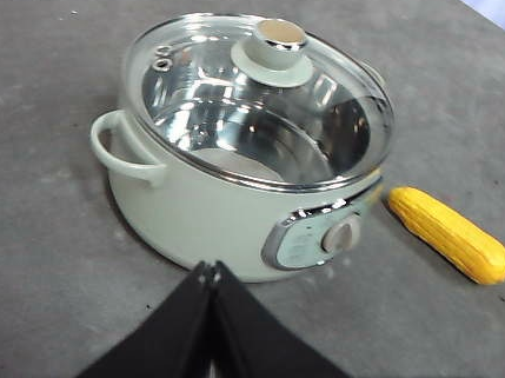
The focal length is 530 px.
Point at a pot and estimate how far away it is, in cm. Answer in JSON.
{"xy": [213, 207], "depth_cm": 39.7}
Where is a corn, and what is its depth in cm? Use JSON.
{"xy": [449, 232], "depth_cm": 52.9}
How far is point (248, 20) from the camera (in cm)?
53.4
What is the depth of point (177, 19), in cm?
50.5
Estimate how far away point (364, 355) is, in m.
0.454
